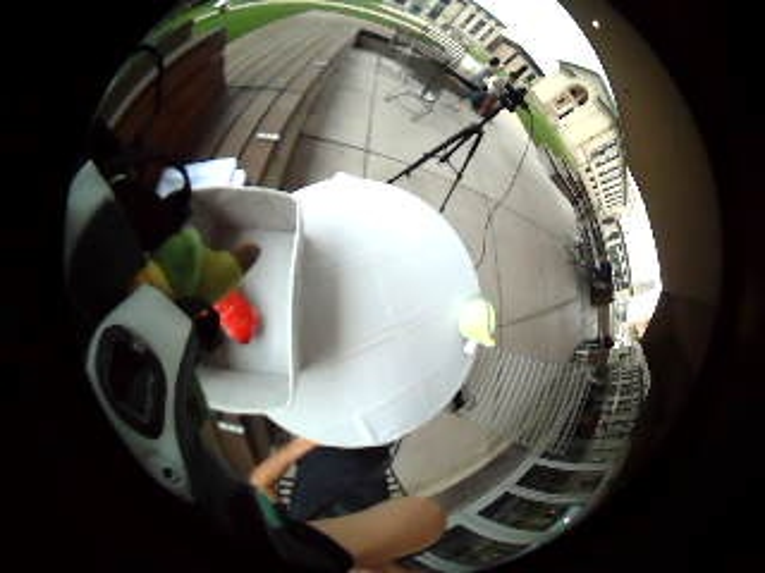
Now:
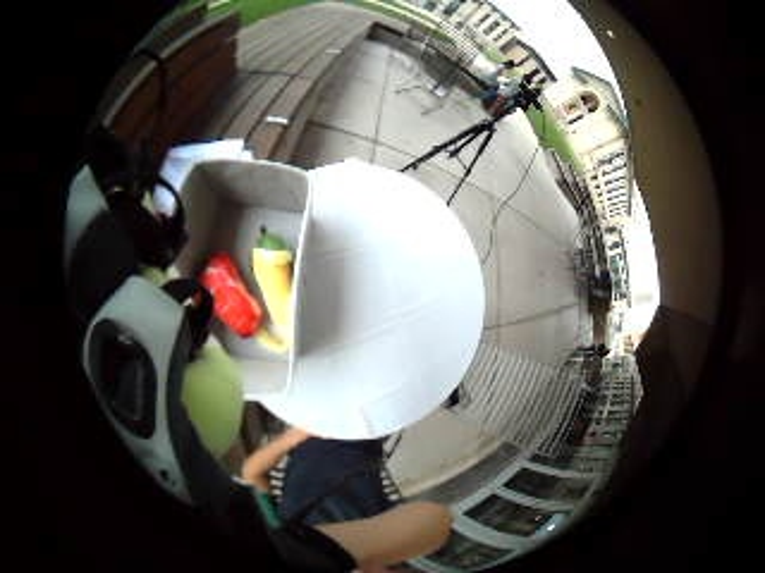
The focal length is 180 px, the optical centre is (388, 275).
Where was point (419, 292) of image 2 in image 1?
[414, 301]
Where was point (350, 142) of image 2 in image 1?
[342, 152]
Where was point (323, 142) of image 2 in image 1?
[316, 154]
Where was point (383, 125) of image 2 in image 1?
[374, 133]
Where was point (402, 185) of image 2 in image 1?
[393, 196]
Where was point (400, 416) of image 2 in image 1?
[403, 422]
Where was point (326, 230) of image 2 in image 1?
[319, 248]
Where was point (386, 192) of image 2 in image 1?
[376, 205]
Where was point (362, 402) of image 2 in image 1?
[364, 411]
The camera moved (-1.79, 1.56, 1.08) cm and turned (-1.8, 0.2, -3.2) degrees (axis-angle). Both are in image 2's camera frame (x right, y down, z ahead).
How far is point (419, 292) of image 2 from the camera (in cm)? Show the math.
Match in image 1: (414, 301)
Lens distortion: small
Corrected for the turn = (414, 301) rotated by (1.8, -0.2, 3.2) degrees = (412, 297)
Parallax in x = 412 - 419 = -7 px, too small to triangulate
Depth by eye ≈ 50.1 cm
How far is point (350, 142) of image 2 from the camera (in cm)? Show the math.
Match in image 1: (342, 152)
Lens distortion: too large to triangulate
Depth by eye ≈ 136.6 cm
